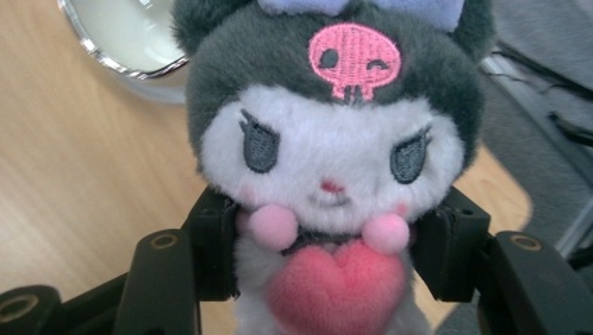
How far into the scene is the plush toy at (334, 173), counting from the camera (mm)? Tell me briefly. It's 69 mm away.
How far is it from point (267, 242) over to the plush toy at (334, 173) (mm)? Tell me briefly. About 23 mm apart.
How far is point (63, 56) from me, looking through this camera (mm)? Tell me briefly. Its depth is about 290 mm.
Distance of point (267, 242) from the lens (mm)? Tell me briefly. That's 72 mm.
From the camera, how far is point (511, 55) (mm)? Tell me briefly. Close to 997 mm.
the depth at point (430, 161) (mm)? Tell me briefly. 71 mm, roughly.
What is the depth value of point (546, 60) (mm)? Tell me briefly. I'd estimate 1010 mm.
